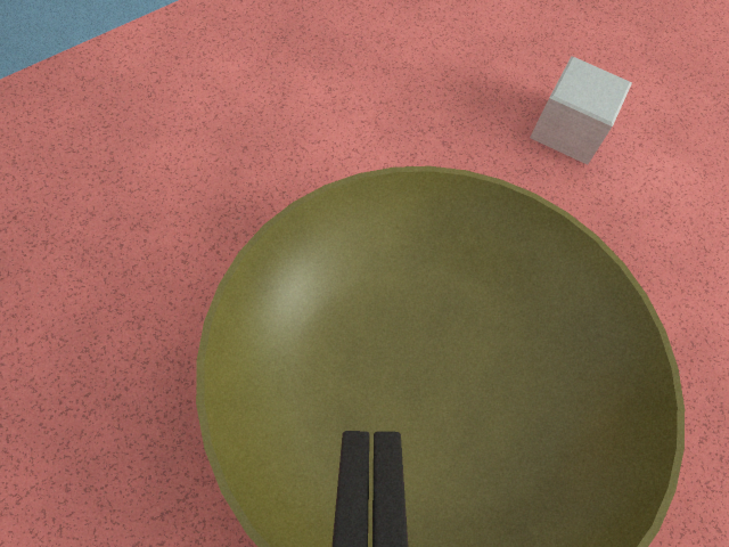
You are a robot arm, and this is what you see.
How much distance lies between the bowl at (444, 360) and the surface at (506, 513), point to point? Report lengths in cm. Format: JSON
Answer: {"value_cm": 7.0}
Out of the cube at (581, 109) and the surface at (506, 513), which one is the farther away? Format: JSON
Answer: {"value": "cube at (581, 109)"}
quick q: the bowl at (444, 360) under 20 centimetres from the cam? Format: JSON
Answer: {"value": false}
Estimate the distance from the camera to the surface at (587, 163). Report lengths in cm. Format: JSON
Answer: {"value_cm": 37.7}
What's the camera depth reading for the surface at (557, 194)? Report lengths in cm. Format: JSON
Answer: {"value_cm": 36.8}
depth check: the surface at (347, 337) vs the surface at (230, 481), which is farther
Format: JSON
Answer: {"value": "surface at (347, 337)"}
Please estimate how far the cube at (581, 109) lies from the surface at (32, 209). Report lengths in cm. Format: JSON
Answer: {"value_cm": 27.9}
